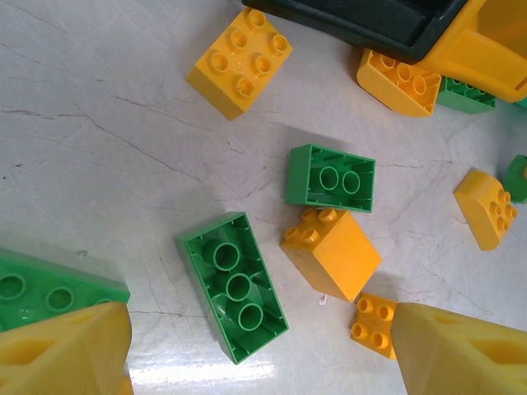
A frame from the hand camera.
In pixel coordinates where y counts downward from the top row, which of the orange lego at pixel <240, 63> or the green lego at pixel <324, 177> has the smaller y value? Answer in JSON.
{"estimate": "the orange lego"}

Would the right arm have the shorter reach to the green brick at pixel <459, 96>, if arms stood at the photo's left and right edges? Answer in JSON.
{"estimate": "yes"}

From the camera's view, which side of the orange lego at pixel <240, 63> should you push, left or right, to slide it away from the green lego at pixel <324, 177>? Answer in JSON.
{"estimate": "right"}

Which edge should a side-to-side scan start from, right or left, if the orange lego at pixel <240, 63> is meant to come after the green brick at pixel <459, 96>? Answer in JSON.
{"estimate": "right"}

